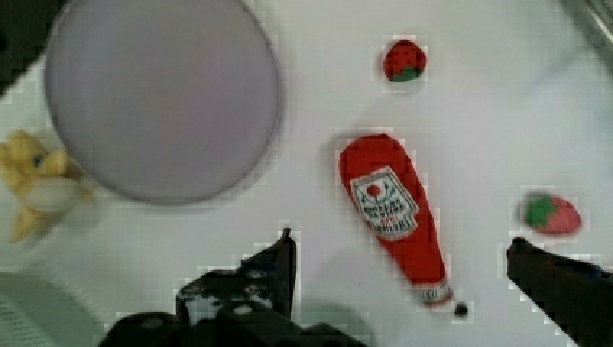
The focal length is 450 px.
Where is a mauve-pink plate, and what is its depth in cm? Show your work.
Pixel: (159, 93)
Opposite edges: (46, 102), (281, 102)
Apparent size = 281 - 46 = 235 px
True size: about 22.1 cm
Depth = focal length * true size / apparent size = 450 * 22.1 / 235 = 42.3 cm
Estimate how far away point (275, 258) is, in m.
0.134
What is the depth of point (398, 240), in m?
0.443
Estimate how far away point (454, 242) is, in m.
0.474
